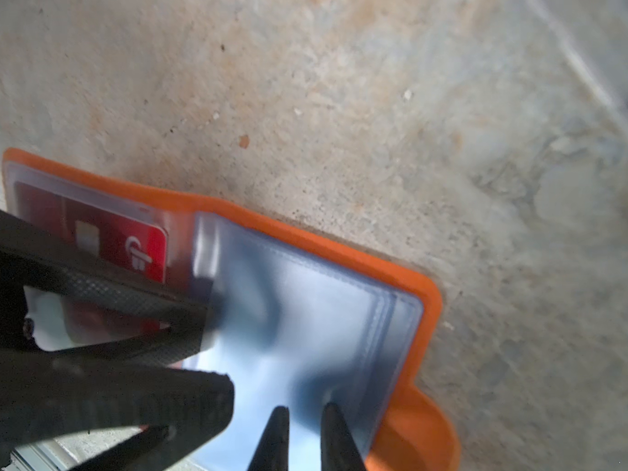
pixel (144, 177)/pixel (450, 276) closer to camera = Pixel (450, 276)
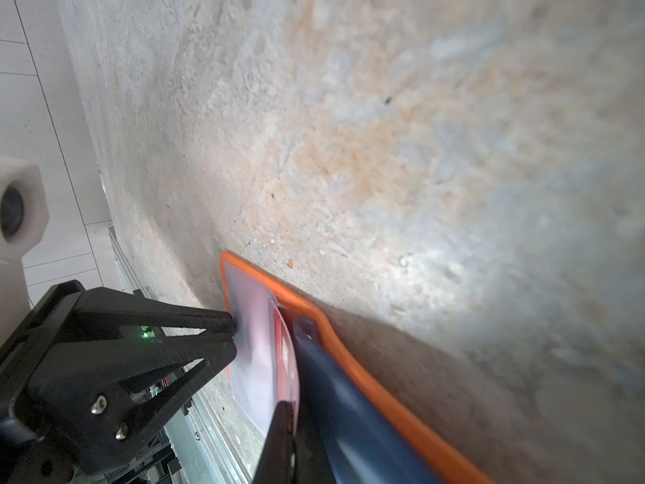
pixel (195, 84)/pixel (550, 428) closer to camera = Pixel (550, 428)
